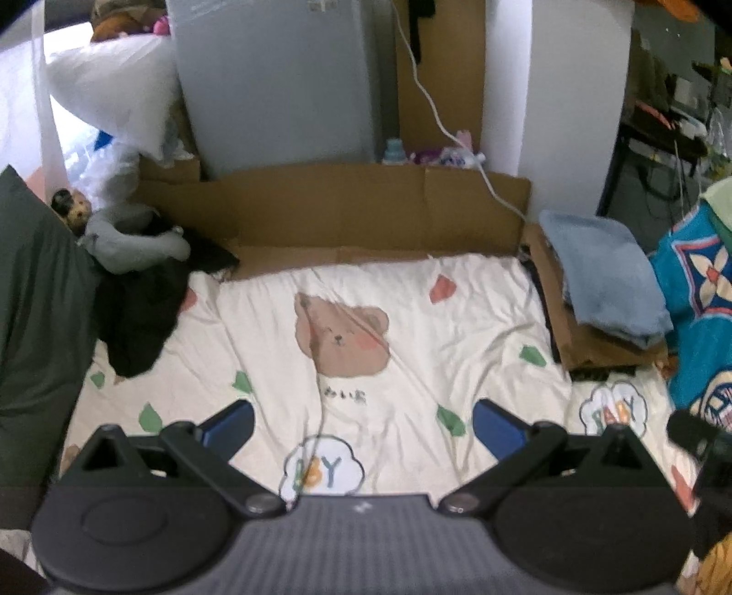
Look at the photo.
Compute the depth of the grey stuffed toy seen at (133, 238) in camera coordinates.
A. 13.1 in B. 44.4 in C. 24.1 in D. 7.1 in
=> C
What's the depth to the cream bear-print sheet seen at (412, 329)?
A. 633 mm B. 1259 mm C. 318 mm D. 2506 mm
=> A
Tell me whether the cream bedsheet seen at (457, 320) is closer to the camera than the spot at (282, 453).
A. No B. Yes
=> A
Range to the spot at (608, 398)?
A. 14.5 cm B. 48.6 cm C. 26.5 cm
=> B
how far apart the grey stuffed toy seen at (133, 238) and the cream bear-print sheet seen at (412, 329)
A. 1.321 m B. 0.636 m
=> B
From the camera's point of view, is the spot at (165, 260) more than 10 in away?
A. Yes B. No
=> A
